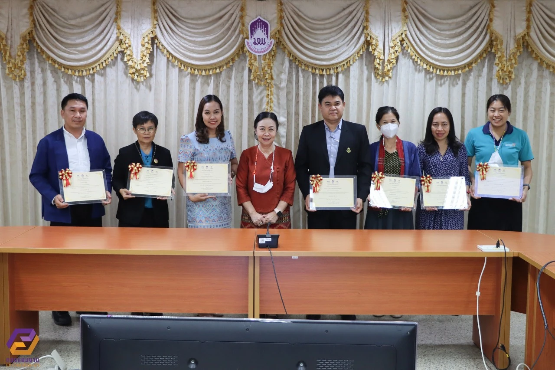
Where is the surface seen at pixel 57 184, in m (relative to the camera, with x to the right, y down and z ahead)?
(-1.55, 0.00, 3.19)

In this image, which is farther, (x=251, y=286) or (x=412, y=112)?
(x=412, y=112)

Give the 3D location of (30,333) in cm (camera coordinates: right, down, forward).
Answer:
(-141, 84, 257)

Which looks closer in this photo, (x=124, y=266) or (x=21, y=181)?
(x=124, y=266)

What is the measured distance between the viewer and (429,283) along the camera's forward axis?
2.40m

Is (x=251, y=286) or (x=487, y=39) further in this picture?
(x=487, y=39)

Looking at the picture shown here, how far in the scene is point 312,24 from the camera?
3.87 metres

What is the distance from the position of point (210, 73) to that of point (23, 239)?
6.89 feet

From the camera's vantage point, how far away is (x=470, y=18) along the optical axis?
3.89 m

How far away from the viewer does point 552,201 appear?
13.4 feet

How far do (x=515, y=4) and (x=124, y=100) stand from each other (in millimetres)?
3459

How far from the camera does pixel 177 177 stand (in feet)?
13.6

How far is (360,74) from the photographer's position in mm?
3986

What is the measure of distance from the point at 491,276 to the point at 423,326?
2.71ft

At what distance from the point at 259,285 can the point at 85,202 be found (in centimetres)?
142

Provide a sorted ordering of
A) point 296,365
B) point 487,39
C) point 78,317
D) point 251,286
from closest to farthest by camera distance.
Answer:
point 296,365 < point 251,286 < point 78,317 < point 487,39

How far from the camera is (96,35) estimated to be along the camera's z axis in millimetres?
3879

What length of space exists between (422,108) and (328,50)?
983 mm

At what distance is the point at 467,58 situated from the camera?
3865 mm

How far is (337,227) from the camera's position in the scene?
10.7 ft

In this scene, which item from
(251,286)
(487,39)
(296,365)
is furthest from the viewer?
(487,39)

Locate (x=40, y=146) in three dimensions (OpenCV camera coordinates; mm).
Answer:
(-1647, -265, 3129)

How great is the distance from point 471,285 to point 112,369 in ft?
6.75
